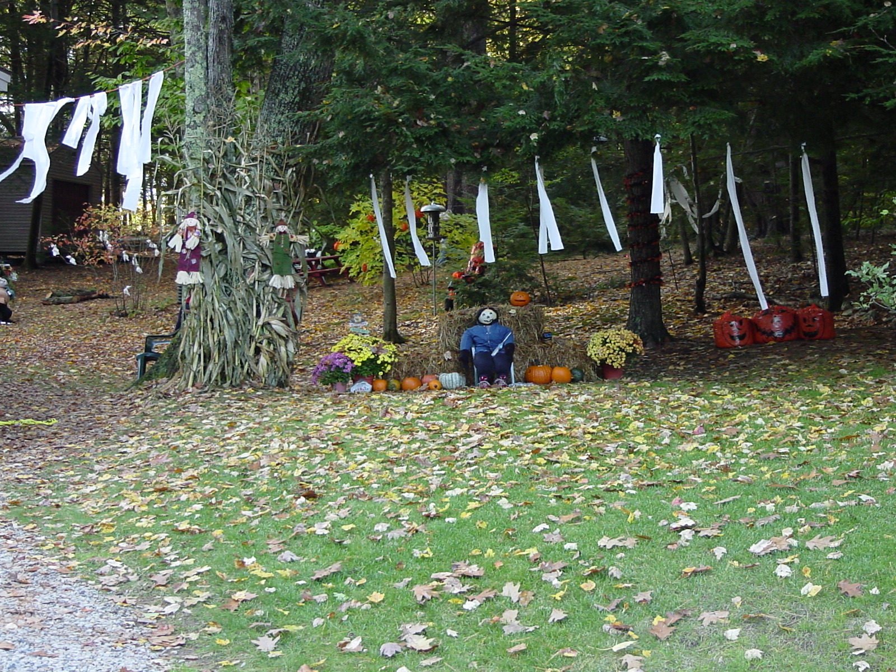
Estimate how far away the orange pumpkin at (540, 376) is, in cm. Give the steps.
Endpoints: (524, 375), (552, 375)
Physical size: about 33.8 cm
Size in the image = 552 - 524 = 28 px
Focal length: about 890 px
Depth = focal length * physical size / size in the image = 890 * 33.8 / 28 = 1074.4 cm
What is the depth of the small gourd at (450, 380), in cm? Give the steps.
Endpoints: (439, 381), (466, 379)
Physical size: about 32.8 cm
Size in the image = sqrt((466 - 439)^2 + (381 - 379)^2) = 27 px
Depth = focal length * physical size / size in the image = 890 * 32.8 / 27 = 1081.2 cm
